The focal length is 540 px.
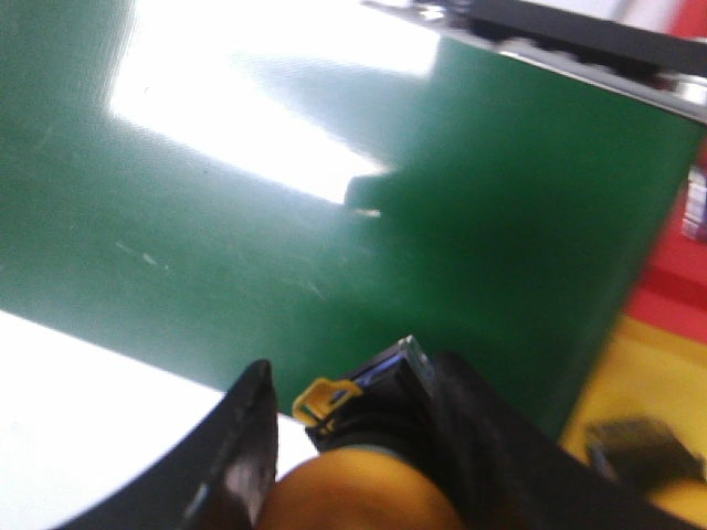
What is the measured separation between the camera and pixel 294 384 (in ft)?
0.676

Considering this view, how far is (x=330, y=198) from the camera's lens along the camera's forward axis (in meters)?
0.196

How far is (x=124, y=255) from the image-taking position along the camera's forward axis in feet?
0.674

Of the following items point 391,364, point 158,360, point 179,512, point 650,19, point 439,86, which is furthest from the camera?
point 650,19

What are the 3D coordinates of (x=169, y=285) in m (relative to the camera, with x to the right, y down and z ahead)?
(-0.068, 0.012, 0.205)

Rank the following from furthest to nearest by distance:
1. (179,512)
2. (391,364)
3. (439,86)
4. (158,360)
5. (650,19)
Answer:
(650,19), (158,360), (439,86), (391,364), (179,512)

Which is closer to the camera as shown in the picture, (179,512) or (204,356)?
(179,512)

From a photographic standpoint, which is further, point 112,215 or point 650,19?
point 650,19

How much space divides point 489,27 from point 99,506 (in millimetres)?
189

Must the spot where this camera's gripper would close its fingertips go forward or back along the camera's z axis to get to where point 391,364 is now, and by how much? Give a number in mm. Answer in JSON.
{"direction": "forward", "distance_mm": 18}

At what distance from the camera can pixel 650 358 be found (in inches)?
10.14

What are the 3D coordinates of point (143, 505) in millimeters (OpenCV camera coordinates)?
(-25, 31, 67)

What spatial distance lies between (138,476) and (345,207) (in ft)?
0.437

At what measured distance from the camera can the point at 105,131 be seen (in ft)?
0.657

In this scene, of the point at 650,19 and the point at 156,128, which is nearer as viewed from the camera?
the point at 156,128

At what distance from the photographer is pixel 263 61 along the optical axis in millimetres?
192

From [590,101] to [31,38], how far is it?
198 millimetres

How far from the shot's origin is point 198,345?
0.680 ft

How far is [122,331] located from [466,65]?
0.523ft

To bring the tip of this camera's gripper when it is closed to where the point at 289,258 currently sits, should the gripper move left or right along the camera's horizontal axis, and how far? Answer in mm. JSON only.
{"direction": "left", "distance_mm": 25}

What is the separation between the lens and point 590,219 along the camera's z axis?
18.9cm

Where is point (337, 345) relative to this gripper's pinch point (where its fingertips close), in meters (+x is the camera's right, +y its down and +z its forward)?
(-0.008, 0.003, 0.086)

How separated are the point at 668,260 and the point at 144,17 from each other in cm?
24.1

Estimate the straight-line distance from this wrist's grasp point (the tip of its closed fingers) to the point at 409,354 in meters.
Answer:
0.026

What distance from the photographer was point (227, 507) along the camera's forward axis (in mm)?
73

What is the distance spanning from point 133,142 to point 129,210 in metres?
0.025

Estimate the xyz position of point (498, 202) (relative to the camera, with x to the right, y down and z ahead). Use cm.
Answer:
(5.2, -1.7, 19.1)
